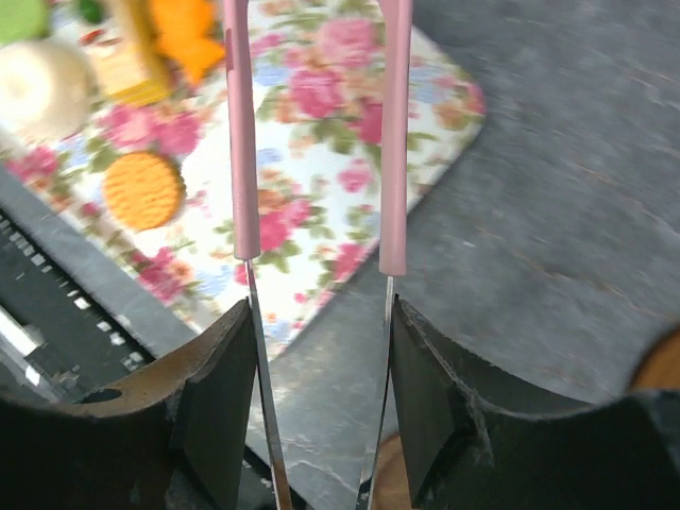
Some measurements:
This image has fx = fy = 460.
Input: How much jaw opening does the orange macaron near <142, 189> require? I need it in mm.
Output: Close to 50mm.
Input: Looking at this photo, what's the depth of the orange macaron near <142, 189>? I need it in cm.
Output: Roughly 27.5cm from the viewpoint.
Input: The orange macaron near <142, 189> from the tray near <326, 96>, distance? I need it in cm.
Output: 12.3cm or so.
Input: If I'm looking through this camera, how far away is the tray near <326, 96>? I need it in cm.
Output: That's 26.9cm.
